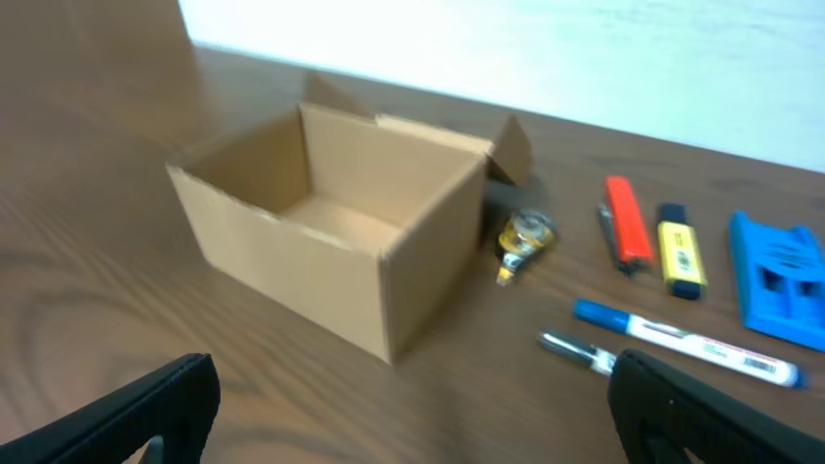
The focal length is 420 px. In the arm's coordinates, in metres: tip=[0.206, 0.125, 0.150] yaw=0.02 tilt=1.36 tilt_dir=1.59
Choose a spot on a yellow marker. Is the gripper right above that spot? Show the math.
Yellow marker: pixel (683, 271)
Spot straight below the gripper: below the image
Gap right in the image ≈ 0.216 m
Gap up in the image ≈ 0.194 m
Image right, in the arm's axes = (cos(yaw), sin(yaw)) = (cos(0.02), sin(0.02)) = (1.000, 0.020)
Image up, in the arm's axes = (-sin(yaw), cos(yaw)) = (-0.020, 1.000)
Move = gap right * image right + gap up * image up = 0.216 * (1.000, 0.020) + 0.194 * (-0.020, 1.000) = (0.212, 0.198) m
Target = tip + move = (0.206, 0.125) + (0.212, 0.198) = (0.418, 0.323) m
Distance to move = sqrt(0.212^2 + 0.198^2) = 0.290 m
Lined up (within 0.02 m)? 0.290 >= 0.02, so no
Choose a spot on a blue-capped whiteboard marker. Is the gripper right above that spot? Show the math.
Blue-capped whiteboard marker: pixel (686, 342)
Spot straight below the gripper: below the image
Gap right in the image ≈ 0.185 m
Gap up in the image ≈ 0.127 m
Image right, in the arm's axes = (cos(yaw), sin(yaw)) = (cos(0.02), sin(0.02)) = (1.000, 0.020)
Image up, in the arm's axes = (-sin(yaw), cos(yaw)) = (-0.020, 1.000)
Move = gap right * image right + gap up * image up = 0.185 * (1.000, 0.020) + 0.127 * (-0.020, 1.000) = (0.182, 0.131) m
Target = tip + move = (0.206, 0.125) + (0.182, 0.131) = (0.388, 0.256) m
Distance to move = sqrt(0.182^2 + 0.131^2) = 0.224 m
Lined up (within 0.02 m)? 0.224 >= 0.02, so no
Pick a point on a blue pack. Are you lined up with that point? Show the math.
Blue pack: pixel (777, 255)
Spot straight below the gripper: below the image
Gap right in the image ≈ 0.286 m
Gap up in the image ≈ 0.196 m
Image right, in the arm's axes = (cos(yaw), sin(yaw)) = (cos(0.02), sin(0.02)) = (1.000, 0.020)
Image up, in the arm's axes = (-sin(yaw), cos(yaw)) = (-0.020, 1.000)
Move = gap right * image right + gap up * image up = 0.286 * (1.000, 0.020) + 0.196 * (-0.020, 1.000) = (0.282, 0.202) m
Target = tip + move = (0.206, 0.125) + (0.282, 0.202) = (0.488, 0.327) m
Distance to move = sqrt(0.282^2 + 0.202^2) = 0.347 m
Lined up (within 0.02 m)? 0.347 >= 0.02, so no
